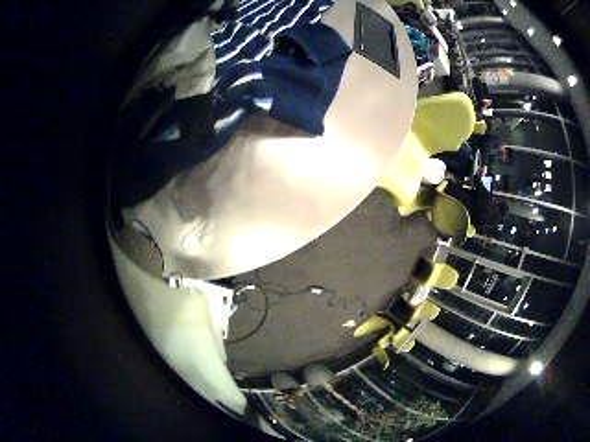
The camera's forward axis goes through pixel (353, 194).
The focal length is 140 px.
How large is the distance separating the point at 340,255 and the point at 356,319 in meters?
1.331

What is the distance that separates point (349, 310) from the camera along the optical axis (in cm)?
144.0

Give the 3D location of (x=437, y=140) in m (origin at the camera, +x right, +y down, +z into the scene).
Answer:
(0.541, -0.348, 0.775)

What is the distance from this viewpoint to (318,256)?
42.40 inches

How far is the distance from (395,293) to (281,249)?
2.700 metres

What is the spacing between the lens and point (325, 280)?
1.156 m

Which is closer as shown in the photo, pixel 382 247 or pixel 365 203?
pixel 365 203

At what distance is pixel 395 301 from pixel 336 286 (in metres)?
1.749

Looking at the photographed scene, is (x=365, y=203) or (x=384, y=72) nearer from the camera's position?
(x=384, y=72)

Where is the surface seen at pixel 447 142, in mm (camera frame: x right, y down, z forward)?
(601, -336, 758)

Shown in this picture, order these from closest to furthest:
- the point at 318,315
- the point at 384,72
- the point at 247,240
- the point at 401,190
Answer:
the point at 247,240, the point at 384,72, the point at 401,190, the point at 318,315

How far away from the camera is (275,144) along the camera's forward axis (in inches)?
5.67

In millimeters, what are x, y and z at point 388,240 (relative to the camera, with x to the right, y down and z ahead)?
(412, 555, 1609)

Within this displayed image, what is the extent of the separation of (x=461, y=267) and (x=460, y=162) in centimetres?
383.8

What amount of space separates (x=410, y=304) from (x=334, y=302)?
1737 millimetres

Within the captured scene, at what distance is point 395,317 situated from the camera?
6.010 ft

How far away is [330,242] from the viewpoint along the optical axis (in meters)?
1.131

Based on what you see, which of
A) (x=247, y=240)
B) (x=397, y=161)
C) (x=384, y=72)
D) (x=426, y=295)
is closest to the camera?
(x=247, y=240)

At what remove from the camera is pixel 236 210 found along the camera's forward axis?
0.128 m

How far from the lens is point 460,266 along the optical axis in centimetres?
344.9

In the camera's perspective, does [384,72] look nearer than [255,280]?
Yes

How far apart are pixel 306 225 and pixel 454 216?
131.1 cm

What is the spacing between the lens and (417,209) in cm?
166.4
